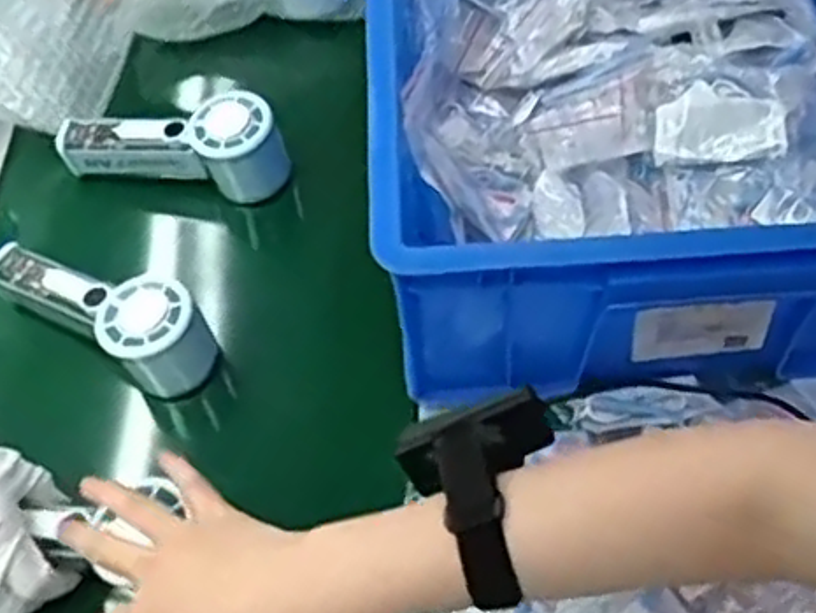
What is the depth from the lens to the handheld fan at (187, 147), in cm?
70.1
